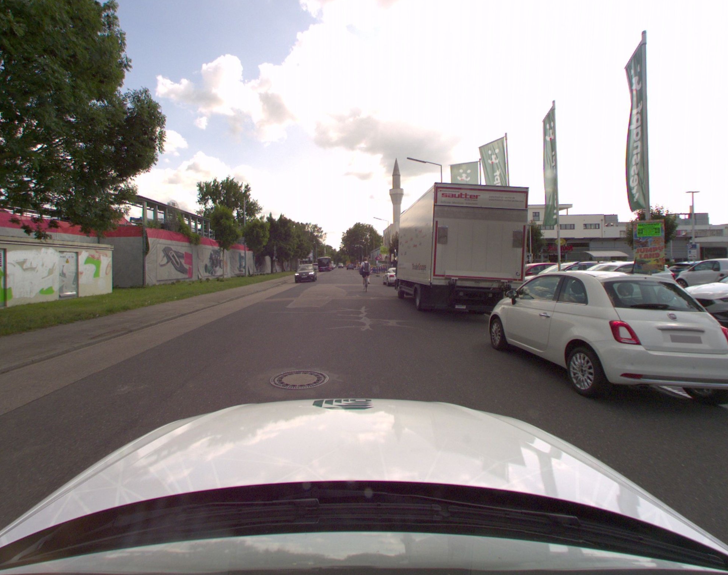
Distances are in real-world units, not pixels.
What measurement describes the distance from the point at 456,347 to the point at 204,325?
6369mm

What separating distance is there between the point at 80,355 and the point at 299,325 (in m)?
4.50

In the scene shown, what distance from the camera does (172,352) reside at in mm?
6340

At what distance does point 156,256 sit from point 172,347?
67.5 ft

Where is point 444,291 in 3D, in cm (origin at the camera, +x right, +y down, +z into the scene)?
(231, 9, 1073)

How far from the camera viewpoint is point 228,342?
707 centimetres

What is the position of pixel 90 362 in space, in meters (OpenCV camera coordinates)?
(-4.79, 1.29, 6.03)

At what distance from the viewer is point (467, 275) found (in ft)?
32.3

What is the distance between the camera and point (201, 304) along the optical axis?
50.6ft

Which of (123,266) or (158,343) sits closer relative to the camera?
(158,343)

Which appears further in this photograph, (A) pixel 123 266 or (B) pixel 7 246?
(A) pixel 123 266

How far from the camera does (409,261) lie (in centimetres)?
1310

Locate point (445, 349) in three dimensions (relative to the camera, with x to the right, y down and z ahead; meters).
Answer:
(1.42, 1.07, 6.63)

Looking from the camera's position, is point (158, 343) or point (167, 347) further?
point (158, 343)

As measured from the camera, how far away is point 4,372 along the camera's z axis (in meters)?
5.65

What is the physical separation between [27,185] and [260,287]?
16752mm

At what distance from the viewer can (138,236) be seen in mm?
22458

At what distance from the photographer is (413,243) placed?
40.3 ft

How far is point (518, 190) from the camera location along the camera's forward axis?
9.86 meters

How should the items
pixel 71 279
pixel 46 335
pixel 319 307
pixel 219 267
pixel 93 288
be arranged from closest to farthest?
pixel 46 335
pixel 319 307
pixel 71 279
pixel 93 288
pixel 219 267

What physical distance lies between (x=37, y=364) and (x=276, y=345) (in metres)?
4.22

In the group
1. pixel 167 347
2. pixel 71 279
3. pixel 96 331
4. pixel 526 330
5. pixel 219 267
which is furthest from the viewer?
pixel 219 267

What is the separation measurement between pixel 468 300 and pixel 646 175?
5.08 meters
